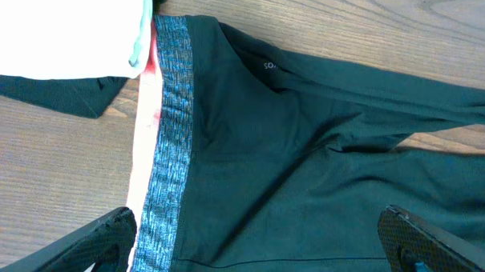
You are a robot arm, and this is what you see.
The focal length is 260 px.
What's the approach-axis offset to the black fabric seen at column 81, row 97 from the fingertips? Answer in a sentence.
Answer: The fingertips would draw level with the black fabric seen at column 81, row 97 after a forward move of 191 mm.
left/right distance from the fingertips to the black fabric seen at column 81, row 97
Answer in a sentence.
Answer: The lateral shift required before the jaws line up with the black fabric seen at column 81, row 97 is 189 mm to the left.
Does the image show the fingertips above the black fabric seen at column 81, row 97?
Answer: No.
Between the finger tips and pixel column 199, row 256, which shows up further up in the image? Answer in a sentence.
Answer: In the image, the finger tips appear further up.
